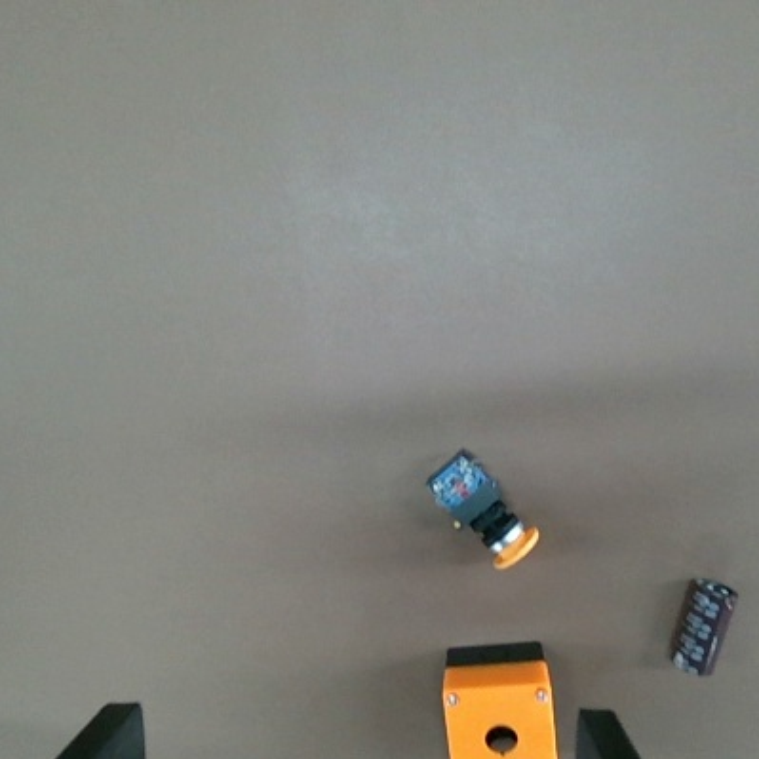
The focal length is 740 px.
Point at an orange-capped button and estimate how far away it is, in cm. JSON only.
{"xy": [482, 508], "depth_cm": 49.0}
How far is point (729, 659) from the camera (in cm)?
52.9
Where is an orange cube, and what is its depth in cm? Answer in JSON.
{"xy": [499, 721], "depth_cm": 48.7}
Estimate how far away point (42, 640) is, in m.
0.568
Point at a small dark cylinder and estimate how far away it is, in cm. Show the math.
Position in the image: (706, 628)
Endpoints: (688, 673), (714, 583)
Size in the image = √((714 - 688)² + (673 - 583)²) = 94 px
Actual size ≈ 6.5 cm
Distance = focal length · actual size / size in the image = 740 · 6.5 / 94 = 51.2 cm
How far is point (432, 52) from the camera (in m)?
0.457
